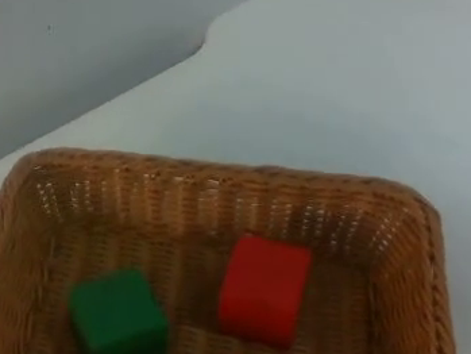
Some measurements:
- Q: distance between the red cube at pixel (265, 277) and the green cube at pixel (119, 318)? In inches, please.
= 3.8
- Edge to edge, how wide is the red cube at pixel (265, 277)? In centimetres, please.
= 4.8
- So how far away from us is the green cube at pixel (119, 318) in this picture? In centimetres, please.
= 50.4
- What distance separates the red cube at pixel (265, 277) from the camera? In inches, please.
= 20.5
